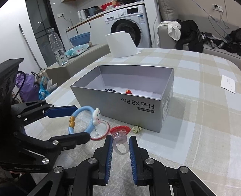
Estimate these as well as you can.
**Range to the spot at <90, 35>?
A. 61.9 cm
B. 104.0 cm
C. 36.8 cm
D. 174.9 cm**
D

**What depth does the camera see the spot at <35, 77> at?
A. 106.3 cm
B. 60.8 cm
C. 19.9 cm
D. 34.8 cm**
A

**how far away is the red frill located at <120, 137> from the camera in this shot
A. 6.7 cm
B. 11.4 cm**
B

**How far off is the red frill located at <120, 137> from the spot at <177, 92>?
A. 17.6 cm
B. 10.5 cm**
A

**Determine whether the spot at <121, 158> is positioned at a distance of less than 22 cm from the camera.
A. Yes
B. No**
A

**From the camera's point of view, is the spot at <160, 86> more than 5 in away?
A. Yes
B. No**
A

